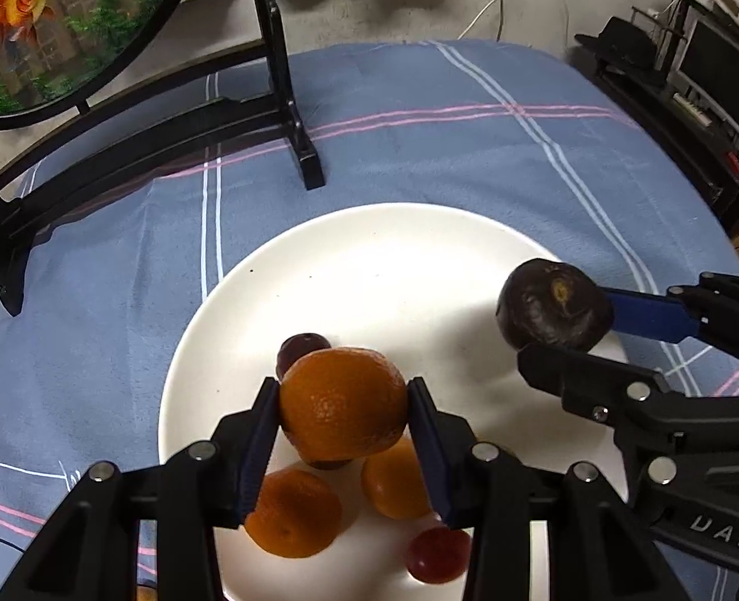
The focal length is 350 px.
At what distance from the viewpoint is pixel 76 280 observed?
0.224 meters

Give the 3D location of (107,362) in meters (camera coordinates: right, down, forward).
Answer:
(-0.180, 0.044, 0.190)

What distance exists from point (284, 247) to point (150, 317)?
109mm

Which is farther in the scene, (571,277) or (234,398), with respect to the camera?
(234,398)

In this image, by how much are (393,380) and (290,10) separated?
0.928 m

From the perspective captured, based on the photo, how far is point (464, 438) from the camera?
8.7 centimetres

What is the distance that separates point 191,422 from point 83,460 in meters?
0.103

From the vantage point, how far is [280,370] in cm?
16.9

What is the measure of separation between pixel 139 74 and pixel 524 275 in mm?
1014

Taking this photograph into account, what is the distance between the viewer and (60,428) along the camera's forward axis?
0.534 feet

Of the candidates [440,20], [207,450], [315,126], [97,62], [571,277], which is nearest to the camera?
[207,450]

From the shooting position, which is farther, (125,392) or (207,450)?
(125,392)

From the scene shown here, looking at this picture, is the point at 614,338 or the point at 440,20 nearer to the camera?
the point at 614,338

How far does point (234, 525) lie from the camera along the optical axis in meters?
0.062

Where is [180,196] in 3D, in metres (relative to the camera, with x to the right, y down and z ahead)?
(-0.166, -0.092, 0.269)

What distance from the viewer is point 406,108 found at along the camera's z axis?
304mm

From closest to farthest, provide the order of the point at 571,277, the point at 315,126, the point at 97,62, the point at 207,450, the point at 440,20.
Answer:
the point at 207,450
the point at 571,277
the point at 97,62
the point at 315,126
the point at 440,20

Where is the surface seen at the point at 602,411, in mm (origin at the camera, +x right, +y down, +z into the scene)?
(66, 31, 79)

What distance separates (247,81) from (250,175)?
187mm

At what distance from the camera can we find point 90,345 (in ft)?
0.640

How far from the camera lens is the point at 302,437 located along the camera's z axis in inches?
3.98

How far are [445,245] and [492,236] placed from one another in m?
0.031

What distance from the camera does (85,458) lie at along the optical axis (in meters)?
0.154
